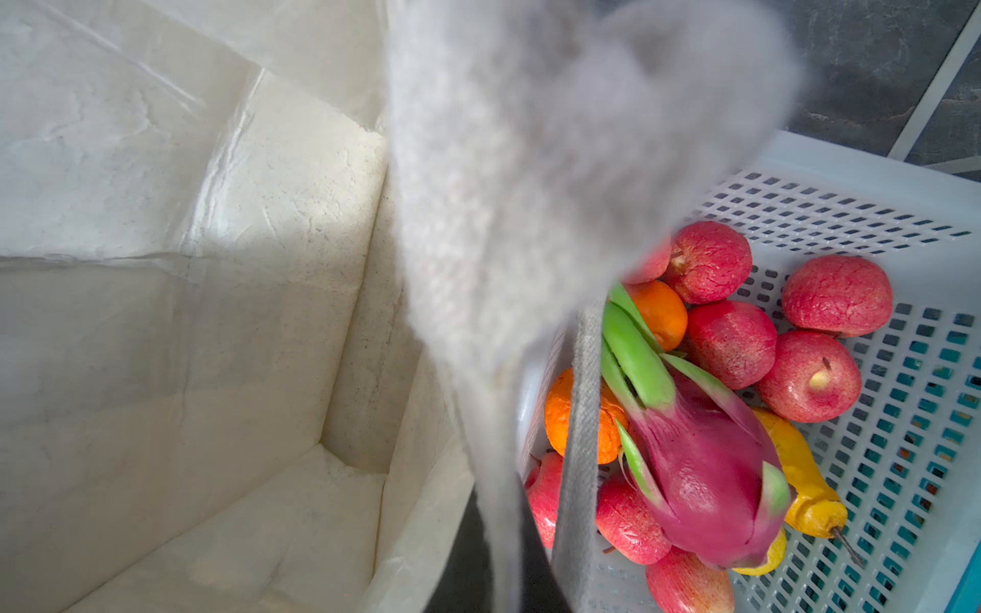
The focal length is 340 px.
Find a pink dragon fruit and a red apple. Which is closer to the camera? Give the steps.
Pink dragon fruit: pixel (703, 463), depth: about 18.4 cm
Red apple: pixel (809, 388), depth: about 23.5 cm
Depths: 18.4 < 23.5
Closer to the camera: pink dragon fruit
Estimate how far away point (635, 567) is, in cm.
30.3
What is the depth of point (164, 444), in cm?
22.1
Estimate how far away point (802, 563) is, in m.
0.261
